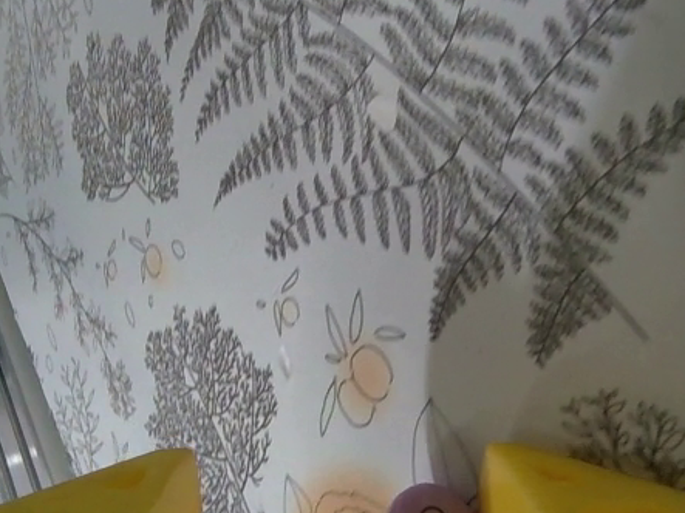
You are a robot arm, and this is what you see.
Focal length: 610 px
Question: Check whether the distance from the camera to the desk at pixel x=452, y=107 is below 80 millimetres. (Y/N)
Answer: N

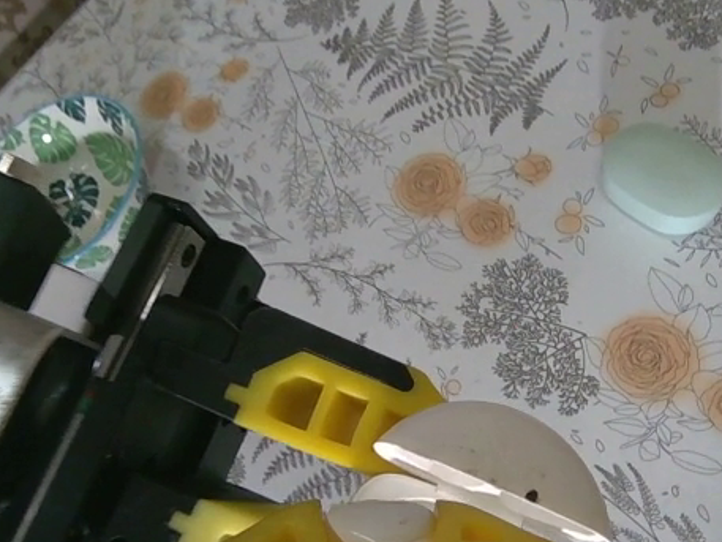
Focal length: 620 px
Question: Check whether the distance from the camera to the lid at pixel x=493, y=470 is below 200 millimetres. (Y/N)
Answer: Y

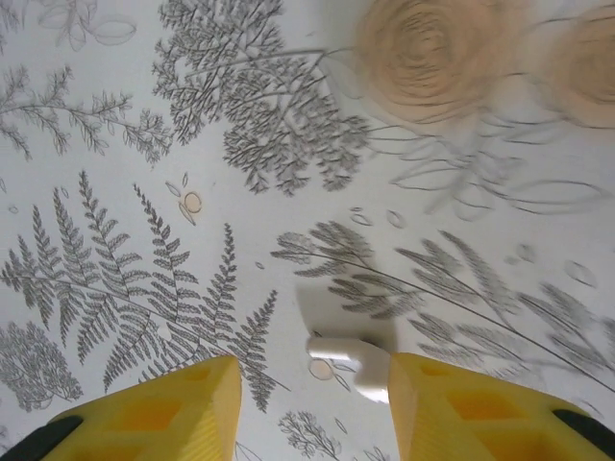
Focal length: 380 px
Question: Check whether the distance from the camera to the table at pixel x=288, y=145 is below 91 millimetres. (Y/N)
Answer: N

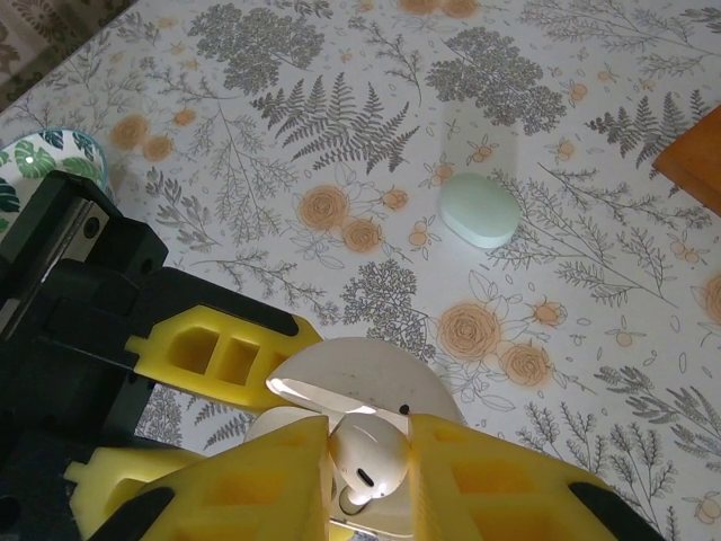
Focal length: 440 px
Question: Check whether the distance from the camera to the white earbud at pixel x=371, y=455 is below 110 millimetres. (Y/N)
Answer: Y

